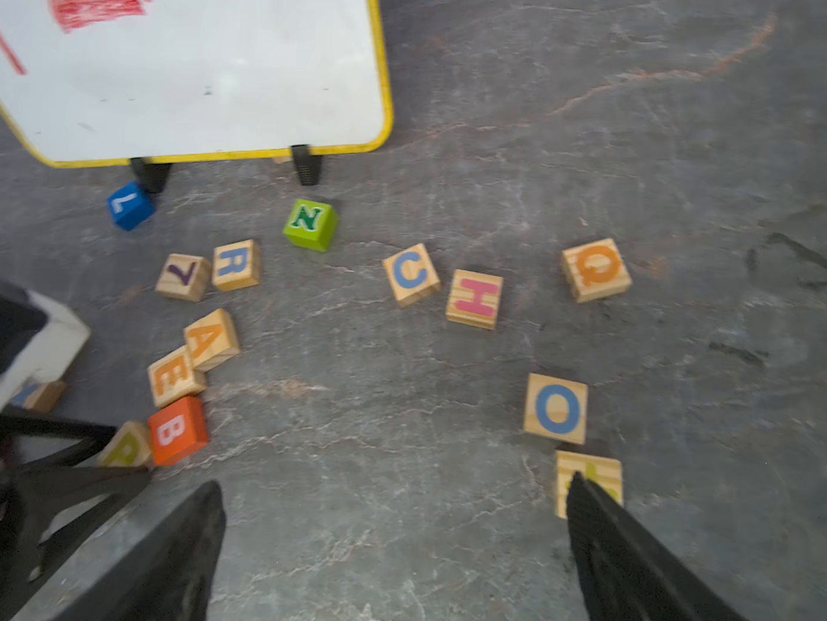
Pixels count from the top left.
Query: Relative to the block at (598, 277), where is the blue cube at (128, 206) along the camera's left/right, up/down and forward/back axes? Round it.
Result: 35 cm to the left / 6 cm up / 10 cm forward
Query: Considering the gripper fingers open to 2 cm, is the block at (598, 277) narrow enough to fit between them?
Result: no
